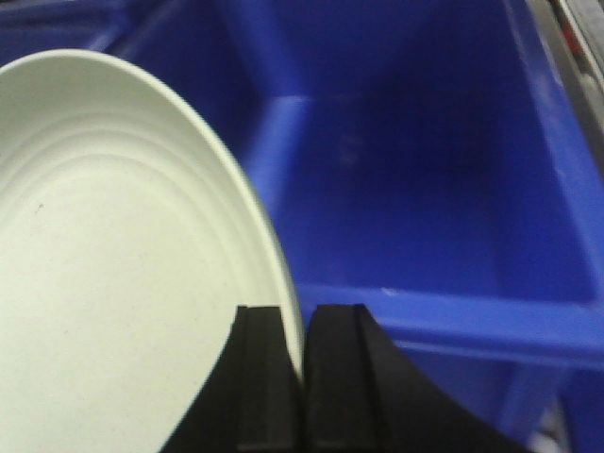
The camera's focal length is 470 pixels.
Estimate how far from the lens the blue bin at (453, 322) is. (in meters)
Its depth is about 0.178 metres.
Estimate how far from the lens the point at (217, 164) is. (in meters)
Its depth is about 0.134 metres.
Estimate how far from the lens the point at (243, 56) is. (in meters)
Its depth is about 0.605 metres.
Estimate how far from the lens the green plate at (124, 265) is. (in meters)
Its depth is about 0.166 metres.
Estimate how far from the lens the point at (209, 189) is. (in meters)
Its depth is about 0.143 metres.
Estimate how far from the lens the point at (240, 346) is. (in meters)
Its depth is about 0.095 metres.
How far apart, point to point, are the blue bin at (453, 322) and the green plate at (124, 265)? (in meters)
They're about 0.123 metres apart.
